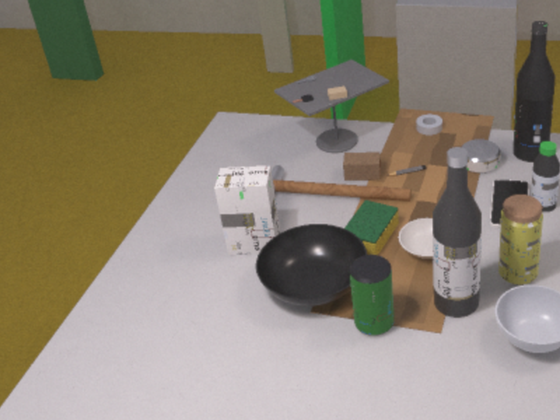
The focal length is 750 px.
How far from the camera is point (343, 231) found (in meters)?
1.369

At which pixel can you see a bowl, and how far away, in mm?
[310, 263], 1383 mm

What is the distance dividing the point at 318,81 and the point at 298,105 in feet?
0.350

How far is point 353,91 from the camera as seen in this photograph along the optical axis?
5.195 ft

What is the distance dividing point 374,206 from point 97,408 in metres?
0.594

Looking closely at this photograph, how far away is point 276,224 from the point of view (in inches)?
56.24

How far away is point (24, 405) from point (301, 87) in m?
0.813

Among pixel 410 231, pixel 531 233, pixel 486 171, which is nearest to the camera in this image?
pixel 531 233

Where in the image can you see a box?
(361,165)

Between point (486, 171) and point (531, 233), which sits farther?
point (486, 171)

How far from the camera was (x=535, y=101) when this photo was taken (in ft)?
4.799

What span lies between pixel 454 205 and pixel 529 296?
0.227 metres

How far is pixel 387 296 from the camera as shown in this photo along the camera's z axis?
1.187m

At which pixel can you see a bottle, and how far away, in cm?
(534, 98), 146.0 cm

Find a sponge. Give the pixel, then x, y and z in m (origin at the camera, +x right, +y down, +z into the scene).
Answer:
(374, 224), at (0.176, 0.027, 1.393)

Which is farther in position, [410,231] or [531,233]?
[410,231]

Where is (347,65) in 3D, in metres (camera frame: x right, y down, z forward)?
(0.154, -0.329, 1.684)

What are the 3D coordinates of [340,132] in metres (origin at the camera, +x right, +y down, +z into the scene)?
(0.141, -0.179, 1.724)

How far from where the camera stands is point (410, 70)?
287.0 cm

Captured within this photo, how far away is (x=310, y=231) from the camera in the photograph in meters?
1.395

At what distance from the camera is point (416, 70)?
2863 mm
